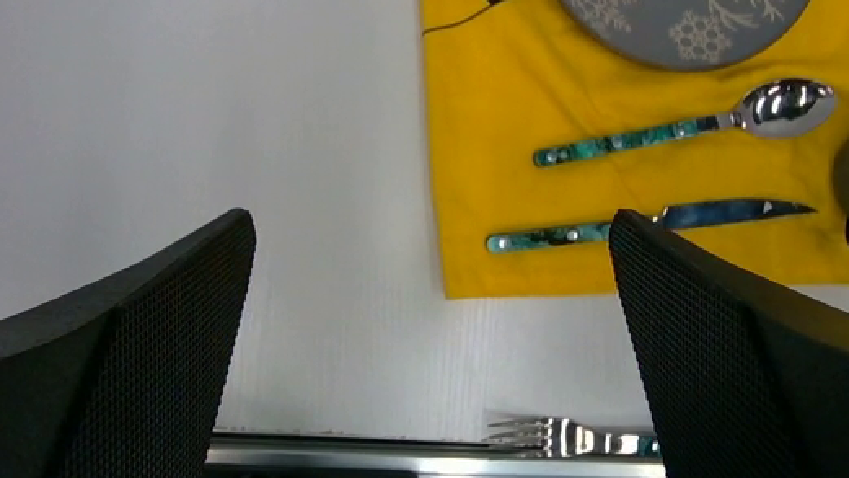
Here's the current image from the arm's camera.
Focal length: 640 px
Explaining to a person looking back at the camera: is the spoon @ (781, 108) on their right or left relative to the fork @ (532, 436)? left
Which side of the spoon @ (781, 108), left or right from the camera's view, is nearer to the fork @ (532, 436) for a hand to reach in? left
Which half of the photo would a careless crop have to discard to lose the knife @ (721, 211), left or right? right
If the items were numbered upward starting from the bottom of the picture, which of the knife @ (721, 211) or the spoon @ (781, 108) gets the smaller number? the knife
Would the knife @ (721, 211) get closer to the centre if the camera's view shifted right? yes
